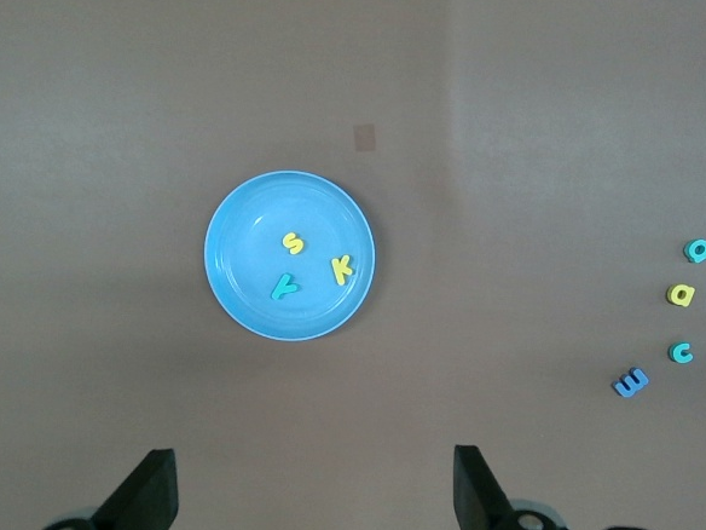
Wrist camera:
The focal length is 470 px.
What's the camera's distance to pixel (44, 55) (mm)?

About 541mm

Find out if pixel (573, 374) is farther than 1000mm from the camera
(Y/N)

N

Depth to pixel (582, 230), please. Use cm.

About 55.6cm

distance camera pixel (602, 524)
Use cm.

About 60.1cm

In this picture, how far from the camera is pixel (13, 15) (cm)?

About 53.6cm

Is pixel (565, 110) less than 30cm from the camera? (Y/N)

N

